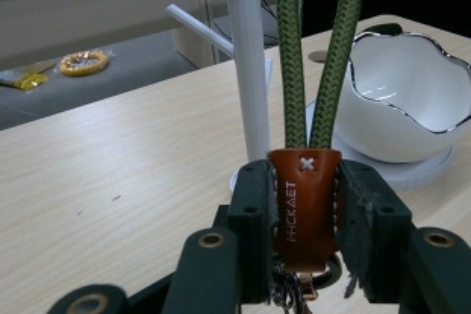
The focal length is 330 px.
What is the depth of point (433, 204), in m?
0.30
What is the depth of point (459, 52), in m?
0.55
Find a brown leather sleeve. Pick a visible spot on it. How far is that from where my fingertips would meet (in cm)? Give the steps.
Where the fingertips would meet: at (306, 185), depth ≈ 11.4 cm
Brown leather sleeve: at (306, 167), depth ≈ 8.9 cm
Ahead = object depth - fingertip depth = 8.9 - 11.4 = -2.5 cm
Right of the fingertips ≈ -0.2 cm
Down from the fingertips ≈ -0.7 cm
Total distance = √(ahead² + right² + down²) = √((-2.5)² + (-0.2)² + (-0.7)²) = 2.6 cm
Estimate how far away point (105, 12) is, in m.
1.27
